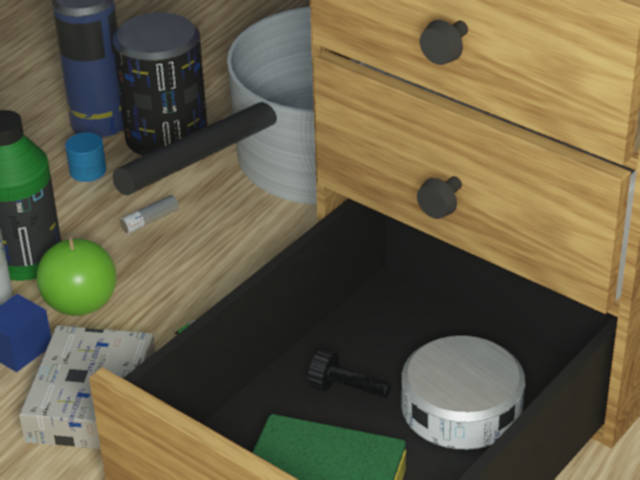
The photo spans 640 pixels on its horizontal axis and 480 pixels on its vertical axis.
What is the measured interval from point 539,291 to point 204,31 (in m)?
0.54

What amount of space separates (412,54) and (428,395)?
23.6 cm

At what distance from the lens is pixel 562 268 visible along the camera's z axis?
3.294ft

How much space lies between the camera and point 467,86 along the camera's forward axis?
3.198ft

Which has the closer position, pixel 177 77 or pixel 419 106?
pixel 419 106

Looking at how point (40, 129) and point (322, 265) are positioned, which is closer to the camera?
point (322, 265)

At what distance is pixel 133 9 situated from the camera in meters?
1.57

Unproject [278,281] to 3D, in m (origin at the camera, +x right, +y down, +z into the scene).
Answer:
(-0.029, 0.029, 1.105)

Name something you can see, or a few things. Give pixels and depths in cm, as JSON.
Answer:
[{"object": "block", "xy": [22, 332], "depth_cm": 114.4}]

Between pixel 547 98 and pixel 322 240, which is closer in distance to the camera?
pixel 547 98

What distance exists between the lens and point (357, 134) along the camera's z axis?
1.06m

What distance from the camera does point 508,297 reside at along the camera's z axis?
45.50 inches

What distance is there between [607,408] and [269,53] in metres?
0.49

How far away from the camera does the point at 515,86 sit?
94.9 centimetres

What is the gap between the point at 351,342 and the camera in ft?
3.80

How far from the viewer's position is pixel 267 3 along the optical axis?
61.85 inches

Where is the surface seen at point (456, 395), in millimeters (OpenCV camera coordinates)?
(93, 106, 1061)

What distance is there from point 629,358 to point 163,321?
36.4 centimetres
